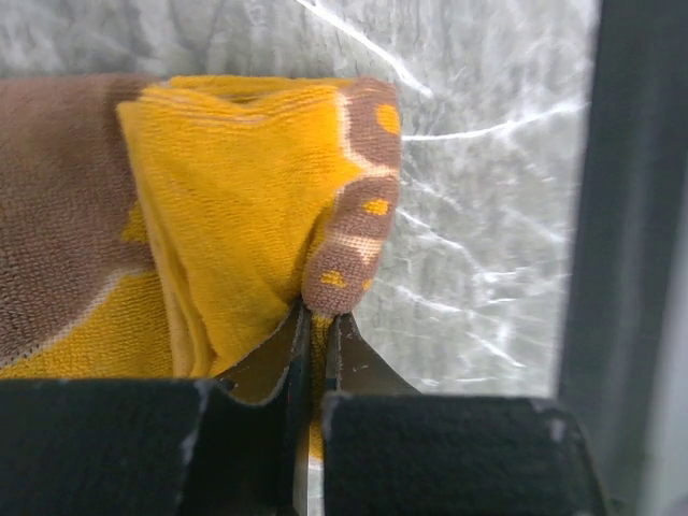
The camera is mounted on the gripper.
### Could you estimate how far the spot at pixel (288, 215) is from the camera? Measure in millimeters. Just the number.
119

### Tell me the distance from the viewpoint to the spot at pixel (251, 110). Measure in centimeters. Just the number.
10.6

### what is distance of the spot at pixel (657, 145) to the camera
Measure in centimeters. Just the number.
25.2

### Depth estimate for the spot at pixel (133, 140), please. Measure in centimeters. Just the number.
10.3

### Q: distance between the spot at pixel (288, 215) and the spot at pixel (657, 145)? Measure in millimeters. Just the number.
251

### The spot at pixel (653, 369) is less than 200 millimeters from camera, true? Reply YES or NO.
NO

